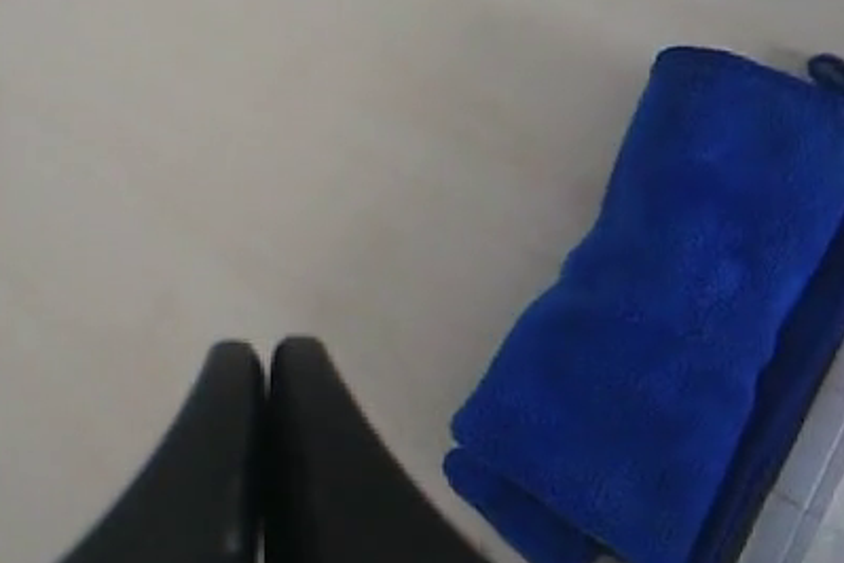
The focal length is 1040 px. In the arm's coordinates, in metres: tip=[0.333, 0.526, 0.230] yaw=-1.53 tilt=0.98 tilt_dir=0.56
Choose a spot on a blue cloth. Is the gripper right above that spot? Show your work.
Blue cloth: pixel (627, 428)
Spot straight below the gripper: (733, 547)
Error right in the picture ~ -0.018 m
Error up in the picture ~ 0.029 m
Picture right, in the arm's axes = (cos(yaw), sin(yaw)) = (cos(-1.53), sin(-1.53)) = (0.041, -0.999)
Picture up, in the arm's axes = (-sin(yaw), cos(yaw)) = (0.999, 0.041)
Move = error right * picture right + error up * picture up = -0.018 * (0.041, -0.999) + 0.029 * (0.999, 0.041) = (0.028, 0.019) m
Target = tip + move = (0.333, 0.526) + (0.028, 0.019) = (0.361, 0.545) m
Distance to move = sqrt(0.028**2 + 0.019**2) = 0.034 m
Lined up (within 0.02 m)? 0.034 >= 0.02, so no
